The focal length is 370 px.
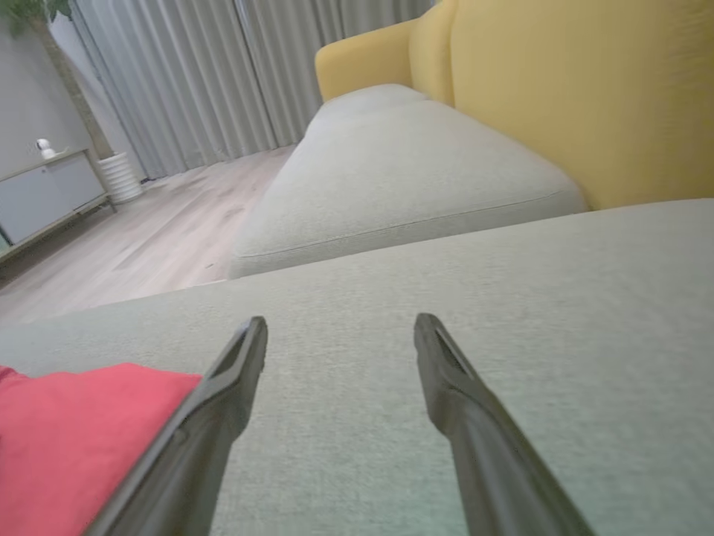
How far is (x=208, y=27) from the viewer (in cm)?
311.6

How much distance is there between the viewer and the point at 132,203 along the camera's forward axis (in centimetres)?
288.3

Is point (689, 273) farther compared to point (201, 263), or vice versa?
point (201, 263)

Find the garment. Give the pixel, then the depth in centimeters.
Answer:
(46, 439), 17.8 centimeters

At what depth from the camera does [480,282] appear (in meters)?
0.28

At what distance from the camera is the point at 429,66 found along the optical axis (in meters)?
1.64

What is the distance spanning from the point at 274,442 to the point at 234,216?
1900 mm

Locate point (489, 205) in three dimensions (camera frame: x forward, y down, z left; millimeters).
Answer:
(519, -85, -180)

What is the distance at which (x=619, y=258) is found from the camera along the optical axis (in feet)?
0.91

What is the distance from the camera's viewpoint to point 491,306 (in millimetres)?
251

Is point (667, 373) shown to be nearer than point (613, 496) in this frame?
No

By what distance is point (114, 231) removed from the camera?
2.25 m

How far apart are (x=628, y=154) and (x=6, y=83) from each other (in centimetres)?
350.4

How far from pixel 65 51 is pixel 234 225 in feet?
8.77

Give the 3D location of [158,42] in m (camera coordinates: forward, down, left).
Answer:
(3.162, -1.936, 1.710)

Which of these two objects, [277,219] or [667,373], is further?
[277,219]

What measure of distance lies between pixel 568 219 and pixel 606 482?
28.6 cm

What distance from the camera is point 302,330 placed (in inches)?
10.47
